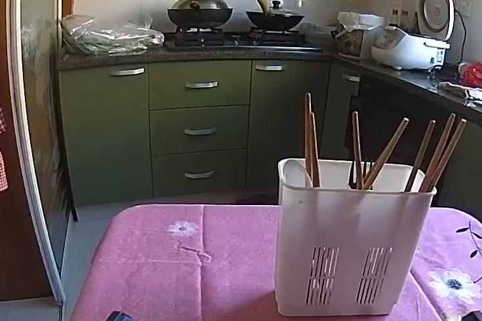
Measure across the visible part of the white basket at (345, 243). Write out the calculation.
Physical size ≈ 13.7 cm
Opposite edges: (277, 237), (418, 241)
Size in pixels = sqrt((418 - 277)^2 + (241 - 237)^2) = 141 px
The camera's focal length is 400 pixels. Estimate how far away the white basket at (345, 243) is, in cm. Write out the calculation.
Distance = focal length * physical size / size in pixels = 400 * 13.7 / 141 = 38.9 cm
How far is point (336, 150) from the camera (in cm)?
197.8
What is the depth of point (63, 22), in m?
1.423
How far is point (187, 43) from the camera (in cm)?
175.5
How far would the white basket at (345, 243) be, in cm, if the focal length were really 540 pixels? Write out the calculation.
Distance = focal length * physical size / size in pixels = 540 * 13.7 / 141 = 52.5 cm
